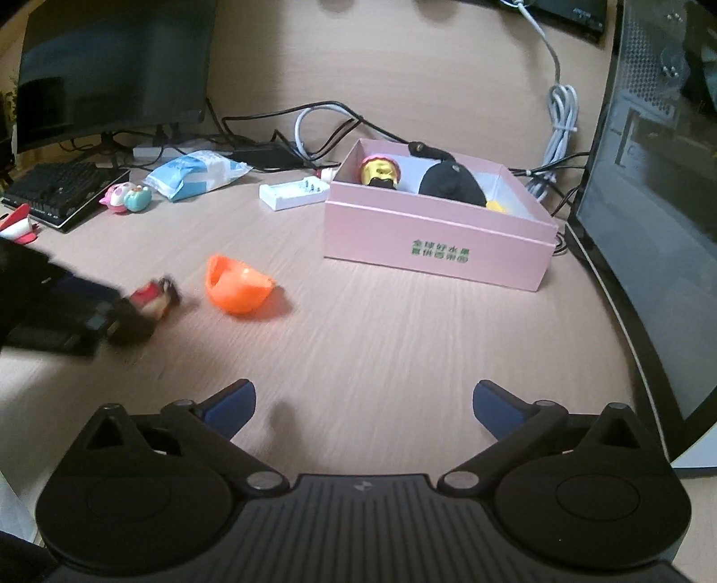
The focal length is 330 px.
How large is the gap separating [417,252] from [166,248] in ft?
0.755

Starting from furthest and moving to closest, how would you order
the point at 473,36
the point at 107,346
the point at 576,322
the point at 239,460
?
the point at 473,36
the point at 576,322
the point at 107,346
the point at 239,460

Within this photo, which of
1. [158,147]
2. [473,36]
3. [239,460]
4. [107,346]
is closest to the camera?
[239,460]

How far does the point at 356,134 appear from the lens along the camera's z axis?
18.50 inches

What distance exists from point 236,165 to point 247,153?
0.077 metres

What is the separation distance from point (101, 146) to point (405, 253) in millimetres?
705

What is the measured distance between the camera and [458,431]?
166mm

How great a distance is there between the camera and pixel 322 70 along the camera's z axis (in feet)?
1.359

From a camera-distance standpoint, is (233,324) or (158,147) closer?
(233,324)

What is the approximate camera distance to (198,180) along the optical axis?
14.11 inches

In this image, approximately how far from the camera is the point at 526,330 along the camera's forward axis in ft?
0.779

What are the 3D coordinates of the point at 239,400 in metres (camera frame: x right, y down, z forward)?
(-0.045, 0.035, 0.110)

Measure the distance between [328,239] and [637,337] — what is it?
0.873ft

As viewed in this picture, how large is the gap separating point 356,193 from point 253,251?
10.5 centimetres

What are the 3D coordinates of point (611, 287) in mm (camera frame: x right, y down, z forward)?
(232, -14, 253)

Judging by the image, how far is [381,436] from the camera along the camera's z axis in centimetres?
16.1

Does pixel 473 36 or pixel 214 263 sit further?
pixel 473 36

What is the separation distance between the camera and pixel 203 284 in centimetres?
23.9

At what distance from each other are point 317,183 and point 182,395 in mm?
298

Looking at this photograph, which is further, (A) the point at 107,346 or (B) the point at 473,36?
(B) the point at 473,36

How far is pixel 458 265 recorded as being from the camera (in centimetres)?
26.9

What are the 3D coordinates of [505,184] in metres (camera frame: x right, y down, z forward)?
(0.170, -0.143, 0.363)

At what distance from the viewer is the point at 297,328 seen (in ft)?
0.702
